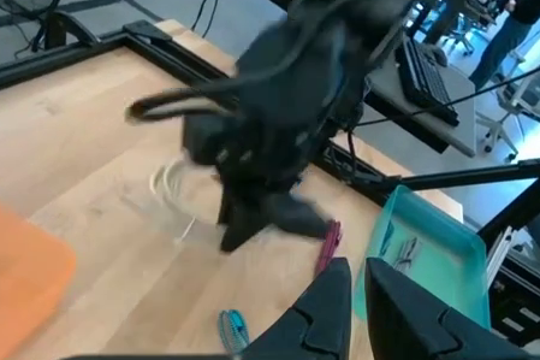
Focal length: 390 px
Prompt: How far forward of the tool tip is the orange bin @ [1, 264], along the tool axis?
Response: Still 0.213 metres.

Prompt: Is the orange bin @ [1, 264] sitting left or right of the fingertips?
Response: I'm going with left.

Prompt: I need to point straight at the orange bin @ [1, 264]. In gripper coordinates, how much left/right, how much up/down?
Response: Move the gripper 0.300 metres left and 0.117 metres down.

